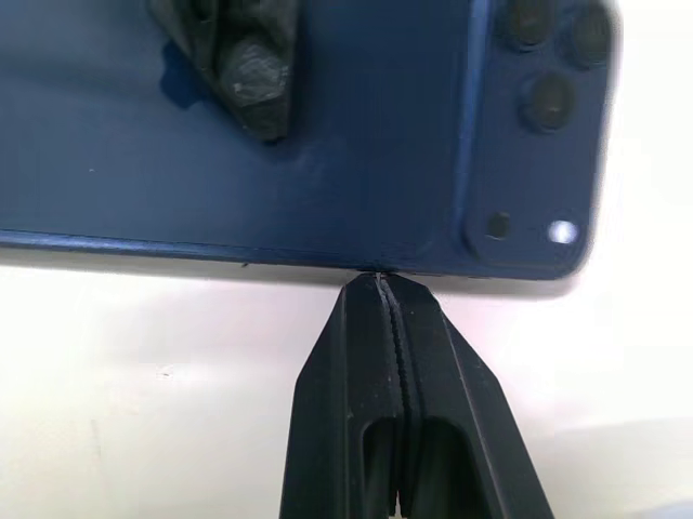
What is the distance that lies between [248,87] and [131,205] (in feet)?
0.10

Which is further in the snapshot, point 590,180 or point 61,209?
point 590,180

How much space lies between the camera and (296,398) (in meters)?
0.06

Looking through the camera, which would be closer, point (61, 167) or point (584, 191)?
point (61, 167)

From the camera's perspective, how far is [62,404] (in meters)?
0.09

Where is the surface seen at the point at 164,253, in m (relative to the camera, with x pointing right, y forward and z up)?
(-0.035, 0.084, 0.001)

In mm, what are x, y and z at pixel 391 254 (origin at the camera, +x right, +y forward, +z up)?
(11, 96, 1)

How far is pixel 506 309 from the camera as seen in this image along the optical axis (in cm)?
11.2

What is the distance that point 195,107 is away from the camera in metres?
0.08

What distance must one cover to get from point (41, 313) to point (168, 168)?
0.04 m

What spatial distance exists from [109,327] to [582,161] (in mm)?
117

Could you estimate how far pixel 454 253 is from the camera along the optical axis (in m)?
0.10

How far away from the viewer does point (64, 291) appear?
0.09 metres

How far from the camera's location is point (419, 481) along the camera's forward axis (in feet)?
0.20

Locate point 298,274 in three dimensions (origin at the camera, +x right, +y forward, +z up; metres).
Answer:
(-0.010, 0.094, -0.003)

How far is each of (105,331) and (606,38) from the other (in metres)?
0.13

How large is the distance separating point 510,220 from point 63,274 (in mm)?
98

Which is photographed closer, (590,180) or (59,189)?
(59,189)

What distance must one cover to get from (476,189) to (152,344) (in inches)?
3.15

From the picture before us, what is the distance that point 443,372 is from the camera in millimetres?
64

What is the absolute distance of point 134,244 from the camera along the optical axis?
0.08 meters
